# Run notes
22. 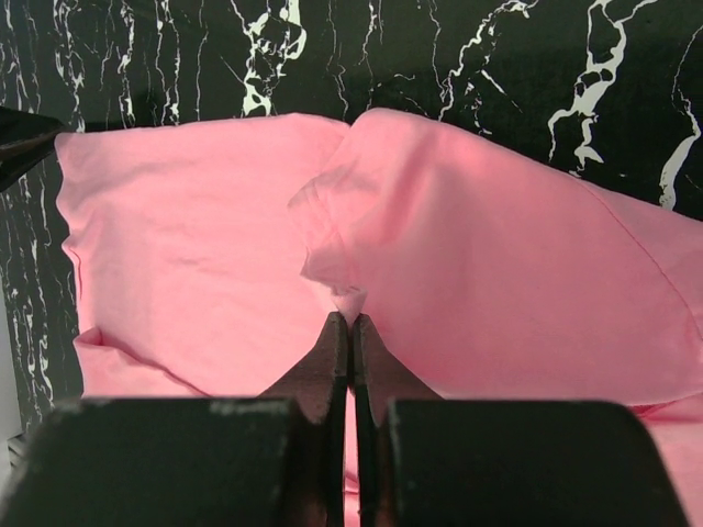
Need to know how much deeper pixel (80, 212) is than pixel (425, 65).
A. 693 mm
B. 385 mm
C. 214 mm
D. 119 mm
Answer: C
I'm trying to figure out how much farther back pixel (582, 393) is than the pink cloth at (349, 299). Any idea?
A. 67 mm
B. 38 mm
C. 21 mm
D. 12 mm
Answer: A
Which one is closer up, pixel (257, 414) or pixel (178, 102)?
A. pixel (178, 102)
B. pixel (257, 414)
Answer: B
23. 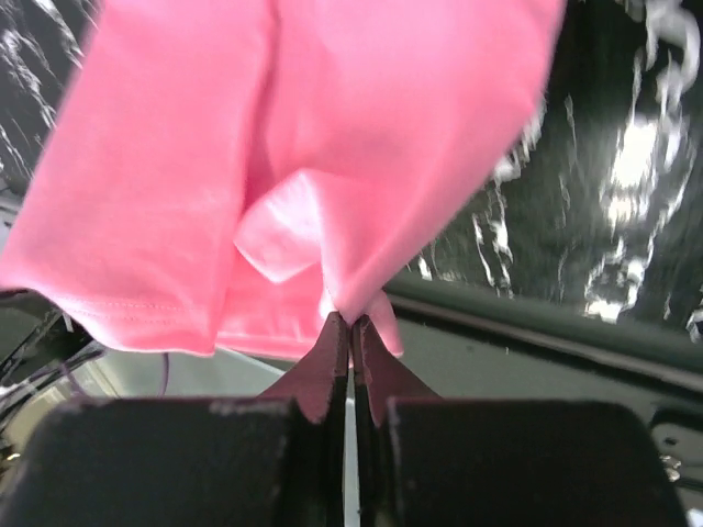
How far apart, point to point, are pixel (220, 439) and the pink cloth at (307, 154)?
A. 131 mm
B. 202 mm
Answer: B
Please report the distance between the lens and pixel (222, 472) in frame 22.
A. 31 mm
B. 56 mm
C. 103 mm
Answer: A
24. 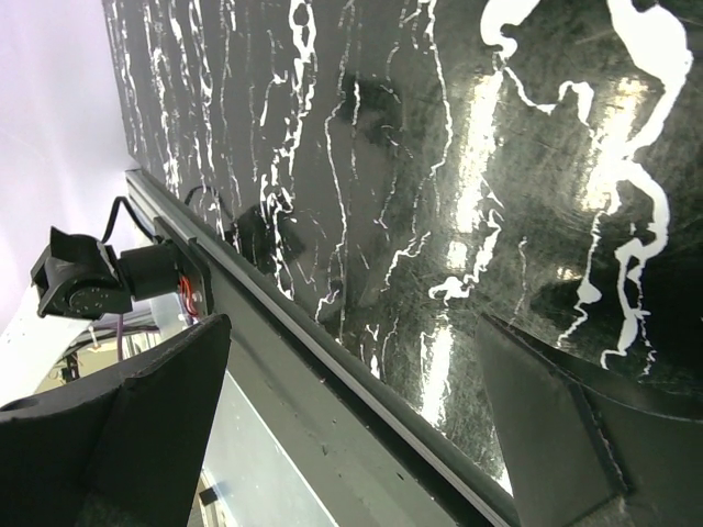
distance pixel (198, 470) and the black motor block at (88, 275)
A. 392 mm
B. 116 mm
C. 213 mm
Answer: A
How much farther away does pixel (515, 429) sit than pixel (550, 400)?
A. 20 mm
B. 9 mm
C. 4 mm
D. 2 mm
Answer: A
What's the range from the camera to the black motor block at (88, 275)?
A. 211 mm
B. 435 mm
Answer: B
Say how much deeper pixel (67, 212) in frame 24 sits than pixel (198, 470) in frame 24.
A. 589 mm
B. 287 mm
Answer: A
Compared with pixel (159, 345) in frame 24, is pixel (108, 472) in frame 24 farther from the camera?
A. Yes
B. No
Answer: B
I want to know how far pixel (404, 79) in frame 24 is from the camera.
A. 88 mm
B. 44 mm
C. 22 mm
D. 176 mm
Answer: D
